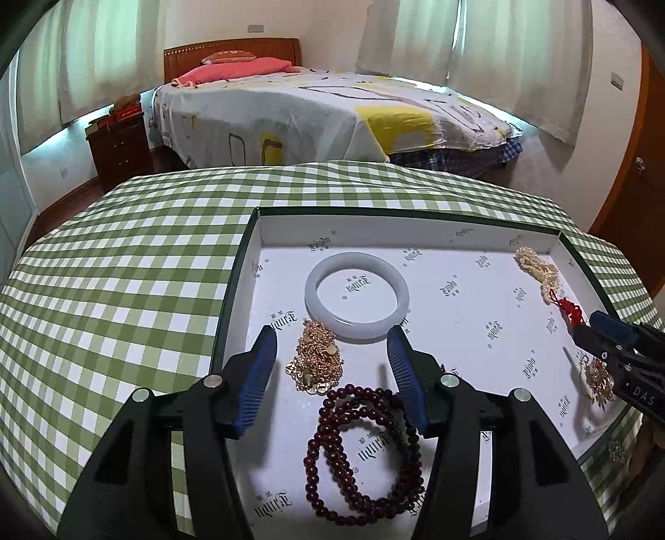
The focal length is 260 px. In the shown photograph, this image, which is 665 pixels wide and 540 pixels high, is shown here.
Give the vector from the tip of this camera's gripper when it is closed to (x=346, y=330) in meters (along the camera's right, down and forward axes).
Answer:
(0.008, 0.002, 0.017)

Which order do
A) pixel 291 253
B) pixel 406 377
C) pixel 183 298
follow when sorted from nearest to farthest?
pixel 406 377 < pixel 183 298 < pixel 291 253

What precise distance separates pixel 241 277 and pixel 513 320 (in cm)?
20.2

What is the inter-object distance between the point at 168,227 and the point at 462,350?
0.28 metres

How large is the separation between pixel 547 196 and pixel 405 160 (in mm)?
1438

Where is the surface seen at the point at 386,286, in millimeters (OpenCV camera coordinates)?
(38, 13, 182)

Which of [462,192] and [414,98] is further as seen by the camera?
[414,98]

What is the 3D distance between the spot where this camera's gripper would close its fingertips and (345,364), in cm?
2.2

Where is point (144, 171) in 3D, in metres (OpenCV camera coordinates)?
(-1.397, -0.718, 1.417)

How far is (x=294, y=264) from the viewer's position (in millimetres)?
190

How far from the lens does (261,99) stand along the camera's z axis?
468mm

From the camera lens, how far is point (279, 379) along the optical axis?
128mm

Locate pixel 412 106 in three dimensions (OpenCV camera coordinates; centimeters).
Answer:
(16.9, -34.7, 45.1)

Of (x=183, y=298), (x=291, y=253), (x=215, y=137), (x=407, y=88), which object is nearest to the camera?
(x=183, y=298)

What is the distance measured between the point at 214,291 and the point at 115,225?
0.19m

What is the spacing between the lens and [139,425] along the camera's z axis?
0.155ft

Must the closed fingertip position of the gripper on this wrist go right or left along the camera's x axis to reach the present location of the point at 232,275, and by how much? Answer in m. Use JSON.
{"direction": "left", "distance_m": 0.056}

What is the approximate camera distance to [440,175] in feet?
1.29

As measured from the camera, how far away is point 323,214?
0.624 ft

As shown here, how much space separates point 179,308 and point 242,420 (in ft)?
0.40

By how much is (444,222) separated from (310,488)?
209 mm

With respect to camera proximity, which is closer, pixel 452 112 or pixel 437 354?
pixel 437 354

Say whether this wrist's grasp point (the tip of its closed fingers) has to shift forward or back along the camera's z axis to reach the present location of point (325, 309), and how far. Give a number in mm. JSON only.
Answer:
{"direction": "forward", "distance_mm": 25}

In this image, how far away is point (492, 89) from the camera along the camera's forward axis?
1.02 m

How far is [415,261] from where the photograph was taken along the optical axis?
20.2 cm

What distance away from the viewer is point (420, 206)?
0.26 m

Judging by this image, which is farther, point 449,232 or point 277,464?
point 449,232
